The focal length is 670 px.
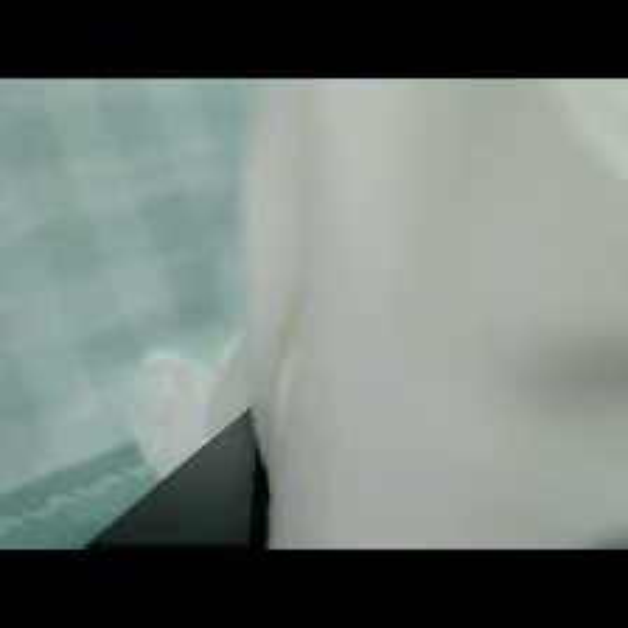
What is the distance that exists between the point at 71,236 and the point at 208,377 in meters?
0.144

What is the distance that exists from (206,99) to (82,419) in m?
0.271

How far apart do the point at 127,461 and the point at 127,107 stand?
0.874 feet

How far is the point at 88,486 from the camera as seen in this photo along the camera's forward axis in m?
0.464

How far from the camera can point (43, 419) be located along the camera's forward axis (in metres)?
0.461

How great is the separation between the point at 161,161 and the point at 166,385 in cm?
17.4

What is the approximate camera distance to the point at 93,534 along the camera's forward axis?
460mm

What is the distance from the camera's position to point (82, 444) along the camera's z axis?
46.9 centimetres

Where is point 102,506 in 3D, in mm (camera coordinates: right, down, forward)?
(-131, 125, 465)

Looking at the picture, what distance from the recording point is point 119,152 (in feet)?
1.673

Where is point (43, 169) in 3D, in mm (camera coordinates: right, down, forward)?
(-179, -112, 485)

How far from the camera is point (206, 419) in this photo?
50.6 cm

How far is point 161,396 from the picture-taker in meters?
0.496

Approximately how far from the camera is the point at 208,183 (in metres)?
0.538

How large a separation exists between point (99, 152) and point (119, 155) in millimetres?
14

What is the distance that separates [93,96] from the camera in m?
0.505

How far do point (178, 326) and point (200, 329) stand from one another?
1.8cm

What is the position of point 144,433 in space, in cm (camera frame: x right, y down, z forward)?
(-10.7, 7.8, 48.6)
